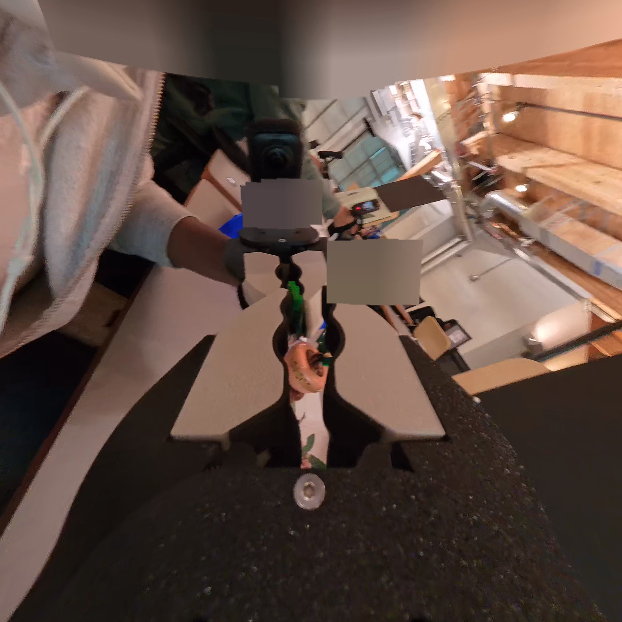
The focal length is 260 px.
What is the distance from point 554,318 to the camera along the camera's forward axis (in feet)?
14.092

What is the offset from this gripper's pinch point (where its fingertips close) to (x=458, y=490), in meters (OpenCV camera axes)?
(0.031, 0.047, -0.090)

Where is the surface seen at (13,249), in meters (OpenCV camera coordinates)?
(-0.169, -0.035, 0.148)

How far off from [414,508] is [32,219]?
0.229m

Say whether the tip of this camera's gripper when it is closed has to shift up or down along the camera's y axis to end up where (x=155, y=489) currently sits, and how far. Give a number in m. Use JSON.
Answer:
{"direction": "down", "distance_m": 0.046}

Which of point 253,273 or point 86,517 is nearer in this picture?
point 86,517

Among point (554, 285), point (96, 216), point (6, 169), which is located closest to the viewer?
point (6, 169)

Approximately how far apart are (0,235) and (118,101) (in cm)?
10.5

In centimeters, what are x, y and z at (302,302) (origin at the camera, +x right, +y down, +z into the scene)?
(-0.5, -0.6, 16.4)

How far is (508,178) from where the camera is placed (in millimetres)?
4715

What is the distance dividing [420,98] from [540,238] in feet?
9.248

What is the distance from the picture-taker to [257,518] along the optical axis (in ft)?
0.150

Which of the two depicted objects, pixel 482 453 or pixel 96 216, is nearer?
pixel 482 453

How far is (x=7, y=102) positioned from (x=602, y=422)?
0.683 meters

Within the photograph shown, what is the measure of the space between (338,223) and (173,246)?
97.1cm

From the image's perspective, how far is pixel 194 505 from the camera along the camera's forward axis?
4.7 cm

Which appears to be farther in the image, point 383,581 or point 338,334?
point 338,334

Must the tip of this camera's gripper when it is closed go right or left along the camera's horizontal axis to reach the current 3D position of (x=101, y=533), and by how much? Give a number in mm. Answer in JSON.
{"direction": "left", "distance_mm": 36}

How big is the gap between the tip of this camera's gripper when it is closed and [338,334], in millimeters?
52

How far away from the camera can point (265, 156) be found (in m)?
0.205

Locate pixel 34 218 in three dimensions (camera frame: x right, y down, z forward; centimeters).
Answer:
(-16.4, -5.5, 15.5)

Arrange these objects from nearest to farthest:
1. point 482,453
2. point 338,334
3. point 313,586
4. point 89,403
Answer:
point 313,586 < point 482,453 < point 338,334 < point 89,403

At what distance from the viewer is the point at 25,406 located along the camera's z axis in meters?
0.282

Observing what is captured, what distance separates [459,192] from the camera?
188.04 inches

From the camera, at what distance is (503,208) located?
396.0 cm

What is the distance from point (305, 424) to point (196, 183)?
82.2 cm

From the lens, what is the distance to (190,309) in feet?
1.163
